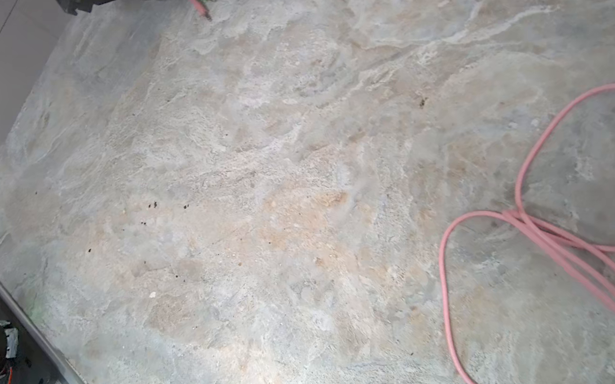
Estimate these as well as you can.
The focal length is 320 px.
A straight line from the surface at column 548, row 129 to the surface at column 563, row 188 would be 4.8 centimetres long.
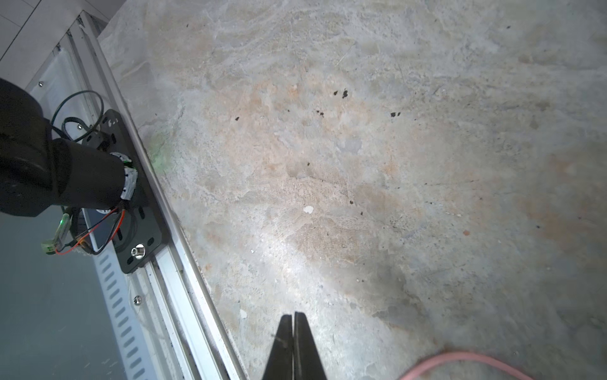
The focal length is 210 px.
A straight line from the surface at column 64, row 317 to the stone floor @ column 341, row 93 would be 42.1 centimetres long.
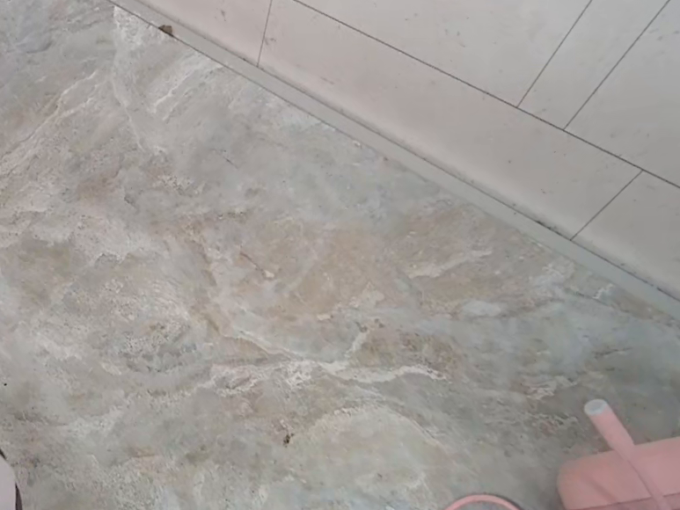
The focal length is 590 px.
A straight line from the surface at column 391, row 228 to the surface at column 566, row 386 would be 16.6 centimetres long.
